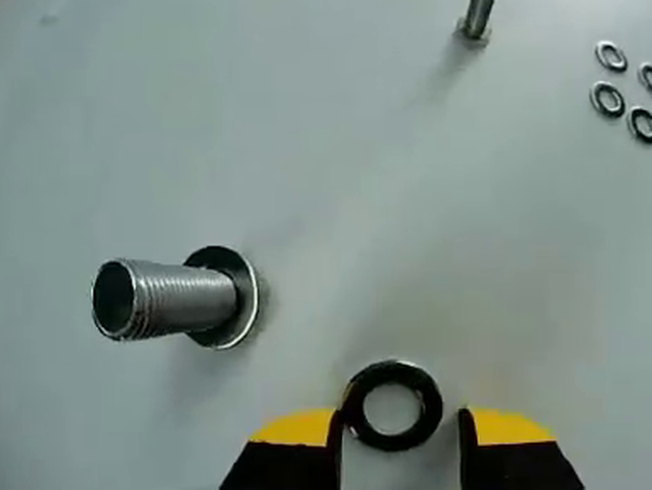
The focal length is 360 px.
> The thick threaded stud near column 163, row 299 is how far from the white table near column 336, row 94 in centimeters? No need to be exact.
About 10 centimeters.
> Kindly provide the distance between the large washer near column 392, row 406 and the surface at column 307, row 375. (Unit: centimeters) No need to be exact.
About 3 centimeters.
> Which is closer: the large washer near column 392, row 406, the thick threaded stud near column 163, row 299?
The thick threaded stud.
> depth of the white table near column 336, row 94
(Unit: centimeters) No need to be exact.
About 14 centimeters.
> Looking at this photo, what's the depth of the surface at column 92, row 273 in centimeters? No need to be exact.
About 15 centimeters.
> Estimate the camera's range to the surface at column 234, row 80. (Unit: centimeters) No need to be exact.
About 15 centimeters.
